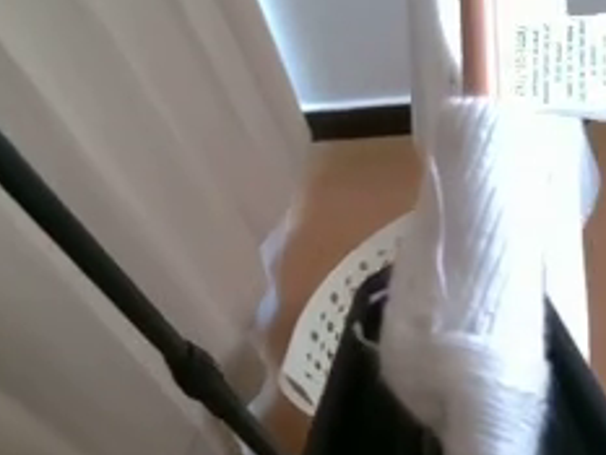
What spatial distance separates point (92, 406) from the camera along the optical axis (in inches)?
39.53

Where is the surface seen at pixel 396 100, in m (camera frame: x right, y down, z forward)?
(0.181, -0.237, 1.623)

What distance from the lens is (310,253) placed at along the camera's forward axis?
156.3 centimetres

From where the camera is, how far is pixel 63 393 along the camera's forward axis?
0.95 meters

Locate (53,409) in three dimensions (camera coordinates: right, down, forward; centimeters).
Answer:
(-26.9, 20.0, 93.7)

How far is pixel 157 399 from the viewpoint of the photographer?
114.5cm

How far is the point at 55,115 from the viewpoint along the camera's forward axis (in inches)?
37.13

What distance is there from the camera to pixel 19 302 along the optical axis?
0.89 metres

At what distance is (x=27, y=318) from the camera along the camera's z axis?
0.90 meters

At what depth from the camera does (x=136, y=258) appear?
43.35 inches

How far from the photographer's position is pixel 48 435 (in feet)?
3.04
